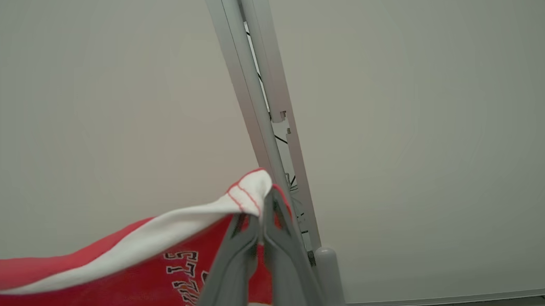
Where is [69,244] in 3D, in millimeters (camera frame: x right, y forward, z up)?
(-454, 526, -203)

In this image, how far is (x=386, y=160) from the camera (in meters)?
0.39

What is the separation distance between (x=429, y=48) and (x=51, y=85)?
549mm

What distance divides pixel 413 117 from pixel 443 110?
3.7cm

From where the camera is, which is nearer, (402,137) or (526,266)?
(402,137)

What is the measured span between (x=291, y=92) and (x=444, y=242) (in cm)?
35.7

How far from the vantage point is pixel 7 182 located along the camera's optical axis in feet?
1.58

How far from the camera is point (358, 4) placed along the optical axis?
32.5cm

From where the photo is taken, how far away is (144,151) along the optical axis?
0.42 meters

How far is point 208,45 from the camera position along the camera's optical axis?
354mm

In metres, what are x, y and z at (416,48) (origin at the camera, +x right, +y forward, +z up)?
(0.176, 0.333, 0.127)

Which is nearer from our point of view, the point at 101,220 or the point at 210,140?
the point at 210,140

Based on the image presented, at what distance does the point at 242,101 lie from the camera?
14.83 inches

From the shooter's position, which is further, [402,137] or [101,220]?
[101,220]

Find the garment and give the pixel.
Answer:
(80, 285)

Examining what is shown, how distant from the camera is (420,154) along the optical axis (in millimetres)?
381

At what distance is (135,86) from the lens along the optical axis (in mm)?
384

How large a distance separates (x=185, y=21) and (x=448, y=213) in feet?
1.57
